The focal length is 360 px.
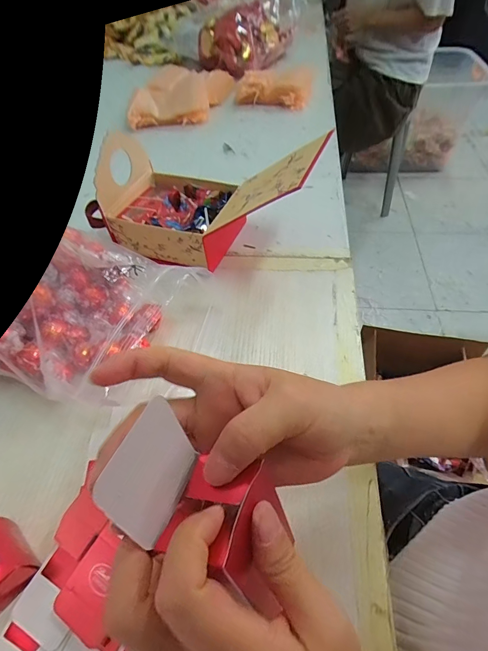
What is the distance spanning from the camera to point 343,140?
4.972 ft

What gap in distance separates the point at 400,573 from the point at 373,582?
0.049 meters

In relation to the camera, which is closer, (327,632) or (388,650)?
(327,632)

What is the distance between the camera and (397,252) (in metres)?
1.486

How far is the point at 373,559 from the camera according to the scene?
10.10 inches

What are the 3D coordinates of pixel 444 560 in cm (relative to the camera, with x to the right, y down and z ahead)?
(15.2, 17.8, 27.0)

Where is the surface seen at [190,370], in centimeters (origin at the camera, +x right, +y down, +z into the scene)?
(-2.7, 2.3, 17.9)

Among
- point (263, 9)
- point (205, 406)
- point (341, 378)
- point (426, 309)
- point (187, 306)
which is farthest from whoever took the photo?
point (426, 309)

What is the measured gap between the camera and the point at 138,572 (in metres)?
0.136

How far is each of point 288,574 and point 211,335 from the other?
265 millimetres

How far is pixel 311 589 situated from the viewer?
0.482ft

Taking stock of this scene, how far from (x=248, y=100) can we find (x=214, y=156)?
21.3cm

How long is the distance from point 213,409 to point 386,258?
1.455m

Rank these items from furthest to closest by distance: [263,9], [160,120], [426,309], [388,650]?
[426,309]
[263,9]
[160,120]
[388,650]

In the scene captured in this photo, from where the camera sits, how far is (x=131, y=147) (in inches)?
17.88

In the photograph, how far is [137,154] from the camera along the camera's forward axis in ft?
1.525

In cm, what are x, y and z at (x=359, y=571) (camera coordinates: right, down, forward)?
(8.2, 17.5, 25.3)

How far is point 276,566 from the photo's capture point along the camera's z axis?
15.0cm

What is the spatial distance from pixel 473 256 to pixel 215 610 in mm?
1688

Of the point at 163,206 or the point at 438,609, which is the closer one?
the point at 438,609

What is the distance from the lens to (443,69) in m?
1.720

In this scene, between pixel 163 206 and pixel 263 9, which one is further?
pixel 263 9

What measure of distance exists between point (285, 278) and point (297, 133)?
0.399 meters
